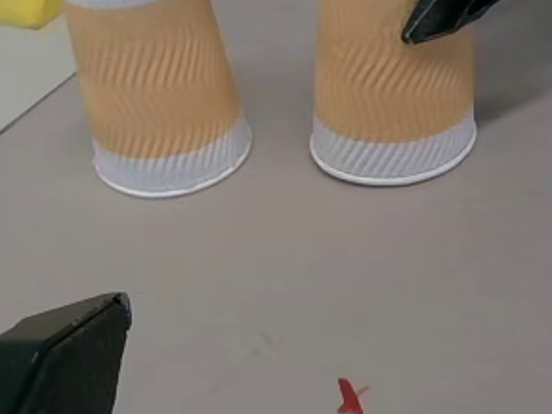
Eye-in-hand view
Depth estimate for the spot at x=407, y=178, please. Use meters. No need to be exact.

Approximately 0.31m

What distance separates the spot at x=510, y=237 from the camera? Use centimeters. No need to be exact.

Approximately 28cm

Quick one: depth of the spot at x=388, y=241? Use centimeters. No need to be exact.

Approximately 29cm

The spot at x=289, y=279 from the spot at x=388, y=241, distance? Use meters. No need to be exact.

Approximately 0.04m

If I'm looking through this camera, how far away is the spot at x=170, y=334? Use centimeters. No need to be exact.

Approximately 26cm

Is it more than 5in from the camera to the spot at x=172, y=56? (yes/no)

Yes

